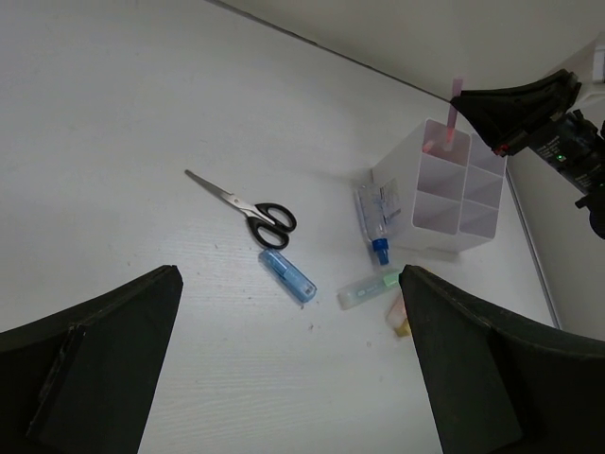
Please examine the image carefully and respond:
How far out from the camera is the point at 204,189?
0.459 metres

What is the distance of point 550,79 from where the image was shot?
41.0 cm

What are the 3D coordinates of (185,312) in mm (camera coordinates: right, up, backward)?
(-128, -85, -394)

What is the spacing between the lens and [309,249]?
50.4 centimetres

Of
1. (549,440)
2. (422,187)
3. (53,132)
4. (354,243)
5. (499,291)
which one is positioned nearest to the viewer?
(549,440)

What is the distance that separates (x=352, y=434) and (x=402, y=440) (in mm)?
77

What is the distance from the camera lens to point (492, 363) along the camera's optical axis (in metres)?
0.079

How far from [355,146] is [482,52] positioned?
0.374 metres

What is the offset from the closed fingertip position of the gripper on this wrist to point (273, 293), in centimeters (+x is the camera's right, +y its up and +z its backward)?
(-3.3, -5.9, -30.4)

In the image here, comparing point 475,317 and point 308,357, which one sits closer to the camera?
point 475,317

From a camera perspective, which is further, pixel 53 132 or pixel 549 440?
pixel 53 132

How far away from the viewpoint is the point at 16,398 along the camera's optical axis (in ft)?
0.218

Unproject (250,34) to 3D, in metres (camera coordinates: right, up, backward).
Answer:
(-0.090, 0.329, -0.611)

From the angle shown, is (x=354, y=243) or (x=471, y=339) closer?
(x=471, y=339)

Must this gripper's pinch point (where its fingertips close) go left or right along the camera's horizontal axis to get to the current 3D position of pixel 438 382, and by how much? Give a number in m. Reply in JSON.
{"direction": "right", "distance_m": 0.046}

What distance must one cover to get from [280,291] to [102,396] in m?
0.367

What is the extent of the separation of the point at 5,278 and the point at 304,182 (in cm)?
36.4

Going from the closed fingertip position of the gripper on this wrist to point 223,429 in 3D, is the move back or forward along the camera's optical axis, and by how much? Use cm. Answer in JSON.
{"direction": "forward", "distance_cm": 21.9}

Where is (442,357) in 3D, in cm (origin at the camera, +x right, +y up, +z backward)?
(4.0, -3.7, -10.8)

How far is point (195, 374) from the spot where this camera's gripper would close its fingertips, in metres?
0.280

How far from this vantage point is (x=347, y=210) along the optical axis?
56.6 centimetres

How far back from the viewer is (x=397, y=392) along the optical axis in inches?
19.21

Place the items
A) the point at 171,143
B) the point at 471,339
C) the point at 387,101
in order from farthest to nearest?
the point at 387,101
the point at 171,143
the point at 471,339

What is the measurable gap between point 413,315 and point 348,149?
513mm

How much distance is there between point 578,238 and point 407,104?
45.6 centimetres

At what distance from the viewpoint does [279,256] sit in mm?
464

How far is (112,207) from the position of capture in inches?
15.61
